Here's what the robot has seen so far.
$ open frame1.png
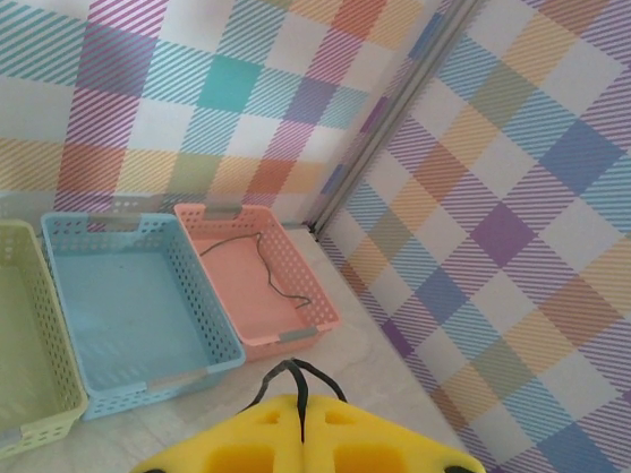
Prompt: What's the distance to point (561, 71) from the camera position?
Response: About 73.3 centimeters.

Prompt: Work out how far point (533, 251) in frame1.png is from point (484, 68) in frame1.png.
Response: About 34.0 centimeters.

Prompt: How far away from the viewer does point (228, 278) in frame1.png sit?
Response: About 80.6 centimeters.

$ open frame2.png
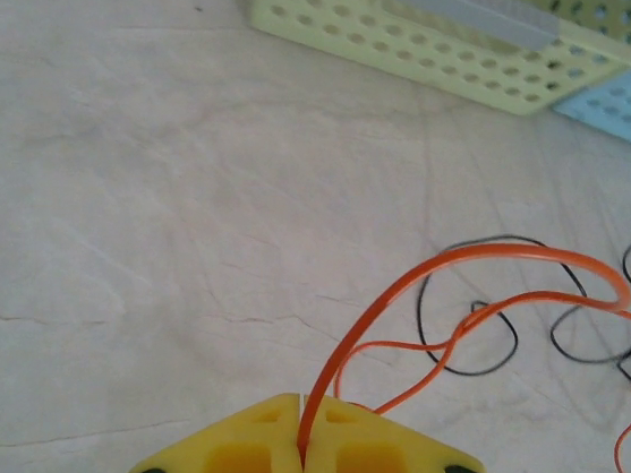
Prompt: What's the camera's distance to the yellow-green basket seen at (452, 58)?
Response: About 24.8 centimeters.

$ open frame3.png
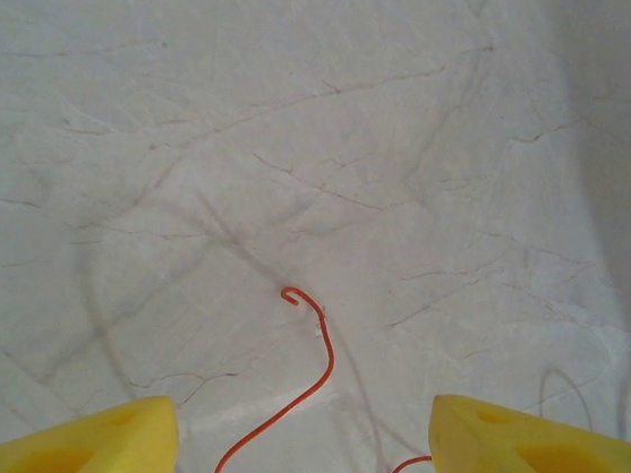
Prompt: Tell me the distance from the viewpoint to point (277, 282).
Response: About 16.2 centimeters.

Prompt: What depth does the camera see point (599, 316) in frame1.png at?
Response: About 70.9 centimeters.

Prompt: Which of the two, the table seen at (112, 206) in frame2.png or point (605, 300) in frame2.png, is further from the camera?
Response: Point (605, 300) in frame2.png.

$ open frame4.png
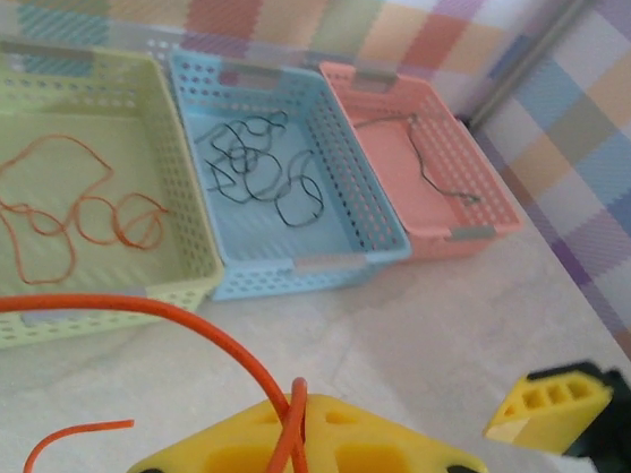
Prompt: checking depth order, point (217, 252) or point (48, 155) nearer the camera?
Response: Point (217, 252).

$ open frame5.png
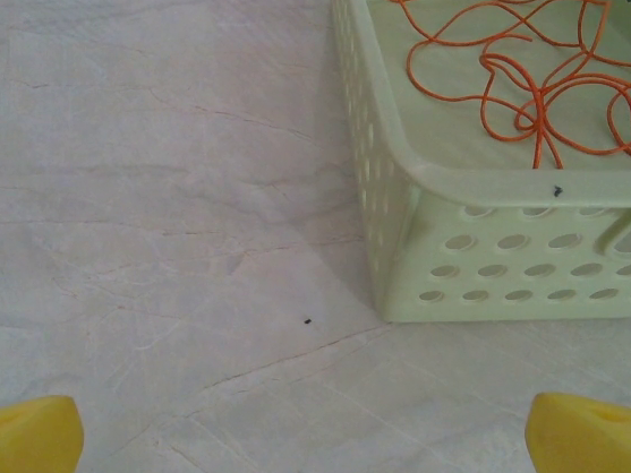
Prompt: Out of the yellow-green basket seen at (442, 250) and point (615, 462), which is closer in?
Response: Point (615, 462).

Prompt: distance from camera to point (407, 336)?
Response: About 16.4 centimeters.

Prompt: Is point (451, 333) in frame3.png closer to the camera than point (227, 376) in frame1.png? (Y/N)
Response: Y.

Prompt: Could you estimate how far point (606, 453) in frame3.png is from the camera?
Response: About 6.7 centimeters.

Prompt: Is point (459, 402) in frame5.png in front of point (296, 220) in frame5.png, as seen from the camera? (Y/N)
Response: Y.

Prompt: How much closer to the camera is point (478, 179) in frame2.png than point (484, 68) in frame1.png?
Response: 53.8 centimeters.

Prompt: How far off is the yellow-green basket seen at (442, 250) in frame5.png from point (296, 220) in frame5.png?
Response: About 8.6 centimeters.

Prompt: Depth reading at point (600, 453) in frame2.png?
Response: About 26.9 centimeters.

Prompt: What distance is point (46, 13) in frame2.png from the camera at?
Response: About 21.8 centimeters.

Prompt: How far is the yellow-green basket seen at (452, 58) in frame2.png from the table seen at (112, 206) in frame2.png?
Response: About 19.5 centimeters.

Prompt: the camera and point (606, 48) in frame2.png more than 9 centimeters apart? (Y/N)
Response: Y.

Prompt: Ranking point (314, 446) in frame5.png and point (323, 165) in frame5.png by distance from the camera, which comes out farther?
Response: Point (323, 165) in frame5.png.

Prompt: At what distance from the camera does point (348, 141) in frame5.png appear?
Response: About 23.1 centimeters.

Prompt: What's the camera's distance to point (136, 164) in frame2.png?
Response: About 21.6 centimeters.

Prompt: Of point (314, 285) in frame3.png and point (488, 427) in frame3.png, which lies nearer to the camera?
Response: Point (488, 427) in frame3.png.

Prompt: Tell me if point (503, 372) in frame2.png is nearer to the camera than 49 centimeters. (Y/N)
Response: Y.

